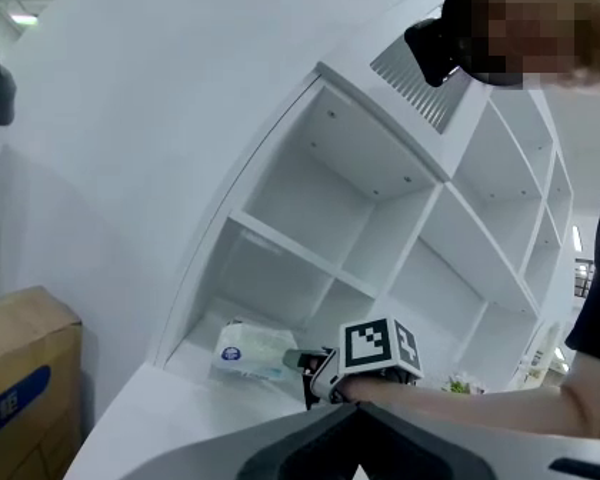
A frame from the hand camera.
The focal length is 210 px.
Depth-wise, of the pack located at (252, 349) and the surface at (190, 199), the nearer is the pack located at (252, 349).
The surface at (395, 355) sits 0.17 m from the camera.
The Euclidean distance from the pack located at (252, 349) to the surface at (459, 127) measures 0.56 m.
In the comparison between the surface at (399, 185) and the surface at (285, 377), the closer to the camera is the surface at (285, 377).
